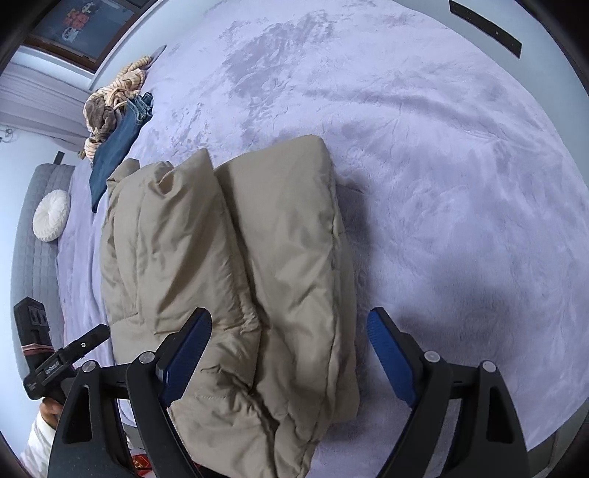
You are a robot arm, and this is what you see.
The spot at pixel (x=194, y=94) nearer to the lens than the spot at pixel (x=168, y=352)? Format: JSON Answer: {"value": false}
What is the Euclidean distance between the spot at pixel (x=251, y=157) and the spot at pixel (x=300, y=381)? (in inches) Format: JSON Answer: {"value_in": 5.9}
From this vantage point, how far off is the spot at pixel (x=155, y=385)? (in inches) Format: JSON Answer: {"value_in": 2.3}
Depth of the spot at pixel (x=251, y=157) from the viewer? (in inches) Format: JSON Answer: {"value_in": 5.8}
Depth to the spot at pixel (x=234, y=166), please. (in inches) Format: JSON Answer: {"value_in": 6.0}
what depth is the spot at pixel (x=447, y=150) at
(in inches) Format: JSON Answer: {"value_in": 5.7}
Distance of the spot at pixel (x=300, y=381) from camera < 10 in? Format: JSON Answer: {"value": true}
